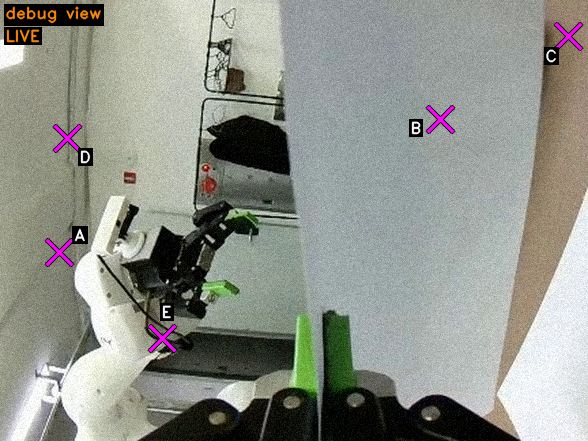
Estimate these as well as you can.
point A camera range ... 398 cm
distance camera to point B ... 15 cm
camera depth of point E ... 67 cm
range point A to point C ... 432 cm
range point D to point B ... 425 cm
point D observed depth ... 385 cm
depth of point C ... 34 cm
